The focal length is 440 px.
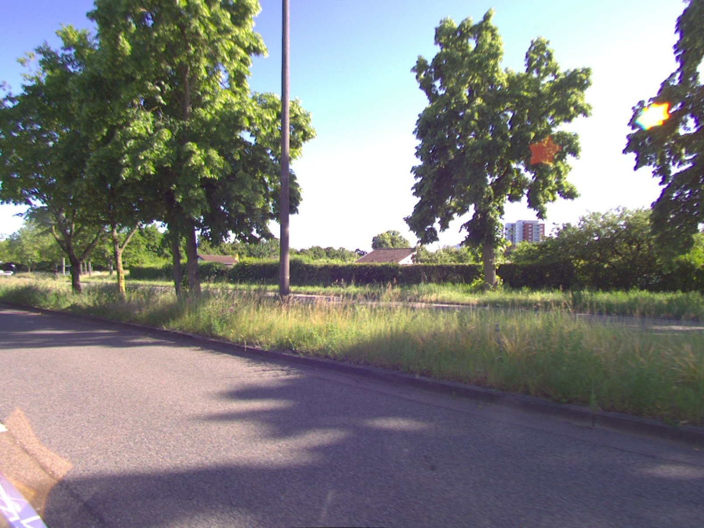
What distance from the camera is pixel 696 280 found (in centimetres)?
2230

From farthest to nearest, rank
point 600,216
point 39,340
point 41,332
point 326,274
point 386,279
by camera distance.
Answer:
1. point 326,274
2. point 386,279
3. point 600,216
4. point 41,332
5. point 39,340

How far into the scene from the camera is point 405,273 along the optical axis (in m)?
33.1

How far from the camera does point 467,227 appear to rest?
74.8 ft

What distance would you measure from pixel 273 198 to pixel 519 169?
55.2 ft

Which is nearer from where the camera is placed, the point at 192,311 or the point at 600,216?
the point at 192,311

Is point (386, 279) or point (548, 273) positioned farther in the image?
point (386, 279)

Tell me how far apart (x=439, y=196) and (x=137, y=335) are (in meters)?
17.1

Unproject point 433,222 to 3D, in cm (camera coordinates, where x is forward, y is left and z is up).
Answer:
(2295, -423, 209)

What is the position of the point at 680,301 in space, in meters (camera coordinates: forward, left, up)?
(18.21, -13.40, -1.49)

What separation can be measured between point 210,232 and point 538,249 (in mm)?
24272

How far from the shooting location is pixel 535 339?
6.38 metres

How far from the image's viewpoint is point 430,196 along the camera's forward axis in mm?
22611

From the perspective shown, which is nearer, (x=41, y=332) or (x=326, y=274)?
(x=41, y=332)

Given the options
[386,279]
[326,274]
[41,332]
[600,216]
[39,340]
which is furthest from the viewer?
[326,274]

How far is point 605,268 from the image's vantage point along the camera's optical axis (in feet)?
96.8

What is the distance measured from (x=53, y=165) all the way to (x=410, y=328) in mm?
16643

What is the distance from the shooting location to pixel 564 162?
2013 cm

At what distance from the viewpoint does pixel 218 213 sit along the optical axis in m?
12.8

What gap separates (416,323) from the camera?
796cm

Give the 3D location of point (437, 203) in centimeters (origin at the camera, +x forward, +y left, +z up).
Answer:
(2347, -453, 313)

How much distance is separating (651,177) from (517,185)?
6.15 metres

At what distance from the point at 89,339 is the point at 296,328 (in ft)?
17.2
